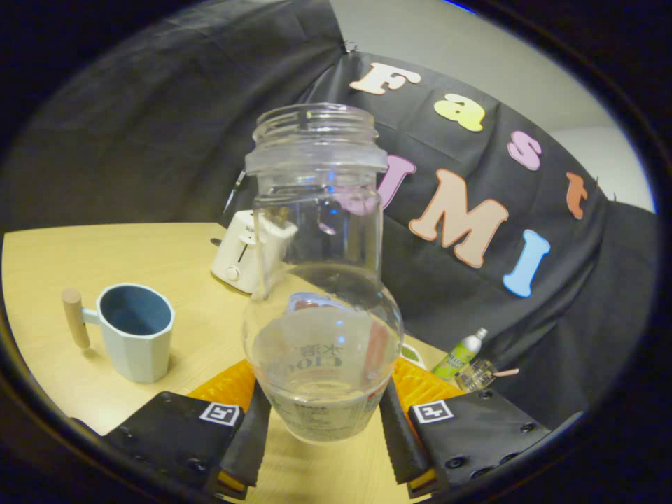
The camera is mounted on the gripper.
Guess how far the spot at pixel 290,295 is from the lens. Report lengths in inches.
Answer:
about 2.9 in
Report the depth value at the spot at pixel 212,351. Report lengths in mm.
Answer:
about 282 mm
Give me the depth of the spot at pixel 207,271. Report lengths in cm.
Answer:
about 47.4 cm
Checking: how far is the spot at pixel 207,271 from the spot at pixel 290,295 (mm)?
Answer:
about 493 mm
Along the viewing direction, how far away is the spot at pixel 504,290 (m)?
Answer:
about 0.729 m
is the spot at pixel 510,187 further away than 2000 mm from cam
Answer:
no
